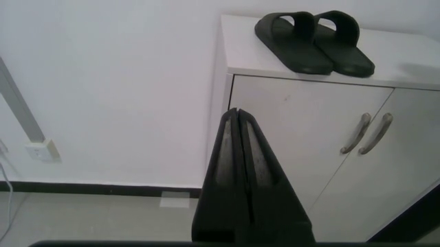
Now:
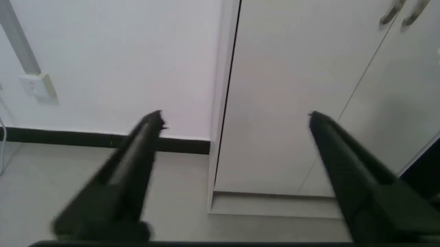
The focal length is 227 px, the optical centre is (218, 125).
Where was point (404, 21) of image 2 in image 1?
[360, 150]
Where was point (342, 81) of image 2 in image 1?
[312, 185]
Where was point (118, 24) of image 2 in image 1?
[116, 103]
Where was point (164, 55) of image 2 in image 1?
[159, 126]
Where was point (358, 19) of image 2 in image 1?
[322, 151]
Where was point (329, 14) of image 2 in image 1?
[298, 149]
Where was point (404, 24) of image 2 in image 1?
[360, 153]
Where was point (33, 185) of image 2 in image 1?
[40, 238]
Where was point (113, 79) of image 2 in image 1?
[112, 144]
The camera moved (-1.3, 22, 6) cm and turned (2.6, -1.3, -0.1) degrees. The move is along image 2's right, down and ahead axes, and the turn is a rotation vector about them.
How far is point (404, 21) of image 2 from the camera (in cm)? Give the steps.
Same point in image 1: (360, 150)
Lens distortion: small
With the camera's turn undone = (360, 150) rotated by (-2.6, 1.3, 0.1) degrees = (368, 161)
Disparity in y = 161 − 21 = 140 px
Pixels from centre = 161 − 125 = 36 px
Depth = (focal length × move down − pixels from centre × move ahead) ÷ disparity = (227 × 22 − 36 × 6) ÷ 140 = (4994 − 216) ÷ 140 = 4778 ÷ 140 = 34.1 cm
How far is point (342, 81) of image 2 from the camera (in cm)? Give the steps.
Same point in image 1: (312, 185)
Lens distortion: small
With the camera's turn undone = (312, 185) rotated by (-2.6, 1.3, 0.1) degrees = (319, 197)
Disparity in y = 197 − 81 = 116 px
Pixels from centre = 197 − 125 = 72 px
Depth = (focal length × move down − pixels from centre × move ahead) ÷ disparity = (227 × 22 − 72 × 6) ÷ 116 = (4994 − 432) ÷ 116 = 4562 ÷ 116 = 39.3 cm
